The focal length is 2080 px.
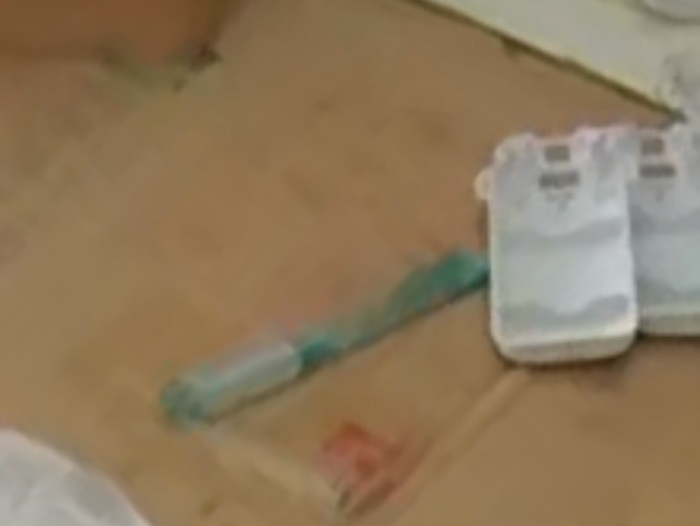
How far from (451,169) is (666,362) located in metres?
0.11

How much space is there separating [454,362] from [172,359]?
0.09 meters

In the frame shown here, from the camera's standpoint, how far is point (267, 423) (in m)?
0.62

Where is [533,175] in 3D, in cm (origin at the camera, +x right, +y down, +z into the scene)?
(6.1, -2.9, 69.5)

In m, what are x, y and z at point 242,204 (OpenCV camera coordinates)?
(-0.036, -0.020, 0.701)

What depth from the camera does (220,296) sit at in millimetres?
655

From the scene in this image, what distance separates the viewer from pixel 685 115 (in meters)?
0.73

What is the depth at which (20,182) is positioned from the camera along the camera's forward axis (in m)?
0.70

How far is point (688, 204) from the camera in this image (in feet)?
2.30

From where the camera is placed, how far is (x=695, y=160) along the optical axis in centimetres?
71.8

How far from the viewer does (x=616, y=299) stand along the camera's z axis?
2.146ft

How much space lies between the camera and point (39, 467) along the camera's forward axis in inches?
23.61

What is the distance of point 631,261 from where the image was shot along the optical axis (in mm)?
661

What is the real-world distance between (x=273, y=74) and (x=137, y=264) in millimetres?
121

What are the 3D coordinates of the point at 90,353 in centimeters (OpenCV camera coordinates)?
(-7.9, 2.8, 63.6)

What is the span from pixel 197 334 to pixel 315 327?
36 mm
